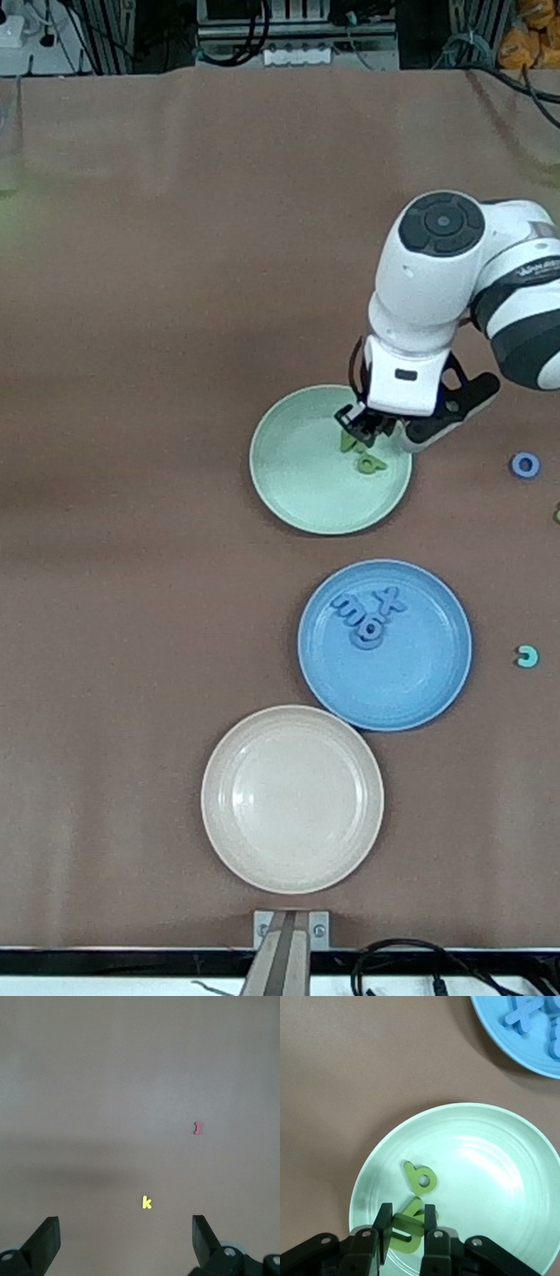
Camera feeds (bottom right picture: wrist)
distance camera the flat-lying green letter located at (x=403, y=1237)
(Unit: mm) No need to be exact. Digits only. 152
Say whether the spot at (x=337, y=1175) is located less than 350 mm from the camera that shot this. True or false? true
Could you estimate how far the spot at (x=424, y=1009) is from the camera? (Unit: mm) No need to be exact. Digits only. 199
